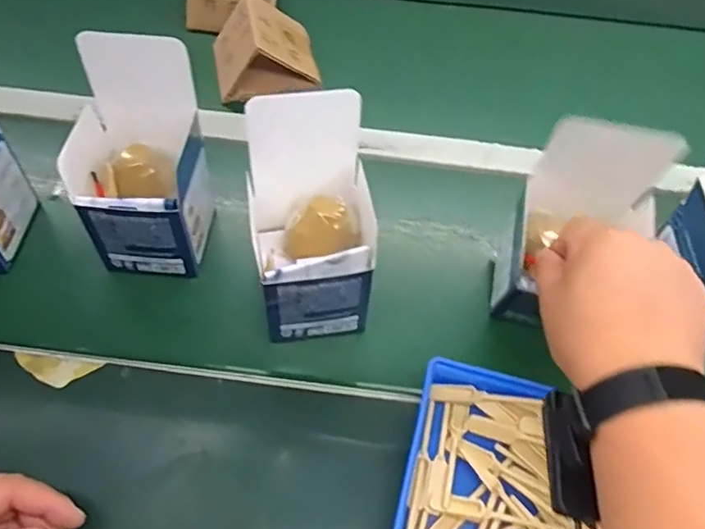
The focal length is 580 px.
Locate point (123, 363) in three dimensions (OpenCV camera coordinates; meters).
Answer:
(-0.180, 0.077, 0.461)

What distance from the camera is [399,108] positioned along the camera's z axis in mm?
777

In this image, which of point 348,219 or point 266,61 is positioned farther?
point 266,61

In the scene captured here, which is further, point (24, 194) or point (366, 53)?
point (366, 53)

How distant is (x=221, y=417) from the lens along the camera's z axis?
17.41 inches

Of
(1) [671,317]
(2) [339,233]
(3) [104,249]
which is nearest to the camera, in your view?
(1) [671,317]

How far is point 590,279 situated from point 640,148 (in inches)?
4.20

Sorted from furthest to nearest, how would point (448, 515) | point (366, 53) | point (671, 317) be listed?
point (366, 53), point (448, 515), point (671, 317)

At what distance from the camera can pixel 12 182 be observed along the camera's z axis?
499 mm

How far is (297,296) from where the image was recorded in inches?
17.02

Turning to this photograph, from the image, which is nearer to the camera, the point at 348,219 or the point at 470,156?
the point at 348,219

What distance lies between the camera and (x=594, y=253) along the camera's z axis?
335 mm

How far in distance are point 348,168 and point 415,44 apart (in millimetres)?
387

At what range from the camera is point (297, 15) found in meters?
0.763

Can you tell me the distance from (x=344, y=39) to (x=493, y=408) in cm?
53.0

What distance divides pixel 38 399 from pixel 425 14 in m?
0.622

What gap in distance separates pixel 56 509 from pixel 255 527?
0.415 ft

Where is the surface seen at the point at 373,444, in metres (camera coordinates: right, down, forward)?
(0.015, 0.131, 0.437)

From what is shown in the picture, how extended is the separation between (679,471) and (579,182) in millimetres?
193

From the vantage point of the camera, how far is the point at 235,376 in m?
0.462

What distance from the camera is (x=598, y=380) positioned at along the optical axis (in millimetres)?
311

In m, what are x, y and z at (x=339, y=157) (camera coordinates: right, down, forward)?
(-0.010, -0.081, 0.439)

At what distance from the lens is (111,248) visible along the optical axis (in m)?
0.486
